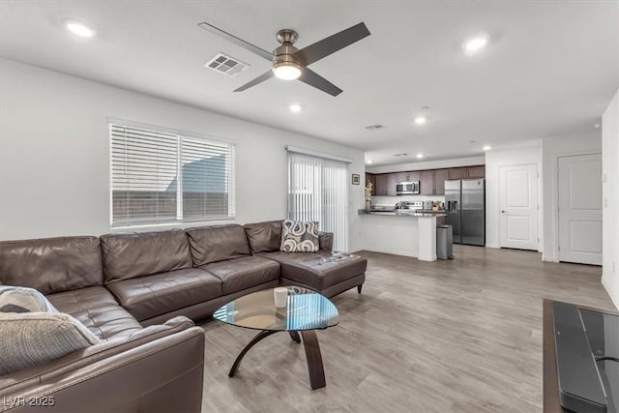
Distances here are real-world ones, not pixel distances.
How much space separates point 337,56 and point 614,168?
11.4 ft

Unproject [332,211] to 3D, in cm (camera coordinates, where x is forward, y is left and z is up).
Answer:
(558, -47, -10)

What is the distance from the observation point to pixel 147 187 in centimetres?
316

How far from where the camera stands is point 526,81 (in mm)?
2727

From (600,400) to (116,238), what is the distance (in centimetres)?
332

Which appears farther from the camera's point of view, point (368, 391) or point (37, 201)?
point (37, 201)

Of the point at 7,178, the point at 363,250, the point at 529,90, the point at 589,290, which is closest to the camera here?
the point at 7,178

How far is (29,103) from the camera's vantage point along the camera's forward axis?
2426mm

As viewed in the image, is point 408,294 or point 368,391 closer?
point 368,391

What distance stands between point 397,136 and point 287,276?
3.46m

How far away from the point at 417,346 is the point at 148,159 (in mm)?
3420

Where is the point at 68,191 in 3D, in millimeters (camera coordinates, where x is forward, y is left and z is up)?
(2625, 2359, 142)

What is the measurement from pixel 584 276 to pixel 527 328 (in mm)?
2833

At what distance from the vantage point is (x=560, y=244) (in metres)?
5.09

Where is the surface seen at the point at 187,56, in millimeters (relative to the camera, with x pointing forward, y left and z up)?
(2266, 1032, 1265)

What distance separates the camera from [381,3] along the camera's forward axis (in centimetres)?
165

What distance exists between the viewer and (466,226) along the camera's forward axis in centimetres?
705

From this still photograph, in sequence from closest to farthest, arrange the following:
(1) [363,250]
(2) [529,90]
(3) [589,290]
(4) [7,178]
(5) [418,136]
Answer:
(4) [7,178] < (2) [529,90] < (3) [589,290] < (5) [418,136] < (1) [363,250]

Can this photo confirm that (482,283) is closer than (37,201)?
No

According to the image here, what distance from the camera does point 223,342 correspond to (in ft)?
7.72

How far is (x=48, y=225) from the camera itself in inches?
99.8

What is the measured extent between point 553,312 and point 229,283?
2.46m

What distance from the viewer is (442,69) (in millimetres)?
2465
